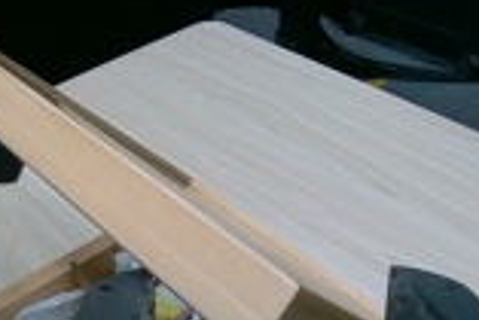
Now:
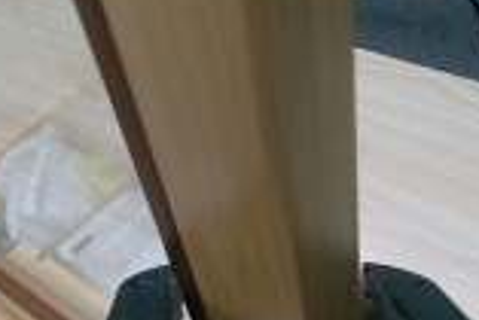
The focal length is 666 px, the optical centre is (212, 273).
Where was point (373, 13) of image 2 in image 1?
[449, 111]
